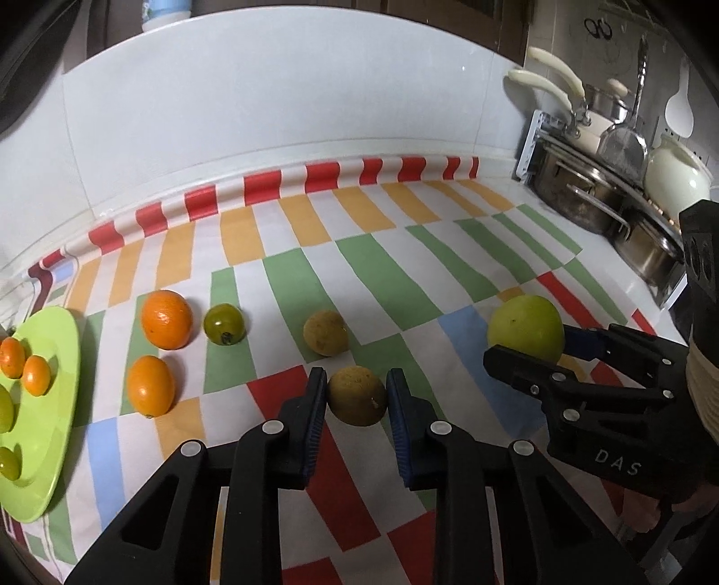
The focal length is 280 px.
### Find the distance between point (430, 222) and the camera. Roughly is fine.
Point (430, 222) appears at a camera distance of 296 millimetres.

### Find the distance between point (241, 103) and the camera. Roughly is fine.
Point (241, 103) appears at a camera distance of 224 millimetres.

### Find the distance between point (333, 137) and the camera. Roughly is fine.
Point (333, 137) appears at a camera distance of 305 millimetres.

